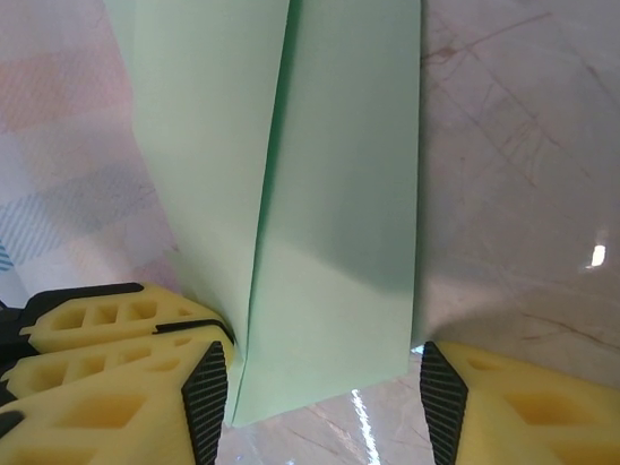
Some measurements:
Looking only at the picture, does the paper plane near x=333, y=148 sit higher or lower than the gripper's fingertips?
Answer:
In the picture, the paper plane near x=333, y=148 appears higher than the gripper's fingertips.
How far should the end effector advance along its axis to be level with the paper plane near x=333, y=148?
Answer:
I'd say 0.016 metres.
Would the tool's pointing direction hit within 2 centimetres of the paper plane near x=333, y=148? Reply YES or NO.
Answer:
NO
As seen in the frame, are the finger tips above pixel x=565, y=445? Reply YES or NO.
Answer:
YES.
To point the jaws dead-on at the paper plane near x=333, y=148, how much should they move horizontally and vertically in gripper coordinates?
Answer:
Move the gripper 0.002 metres to the right and 0.042 metres up.
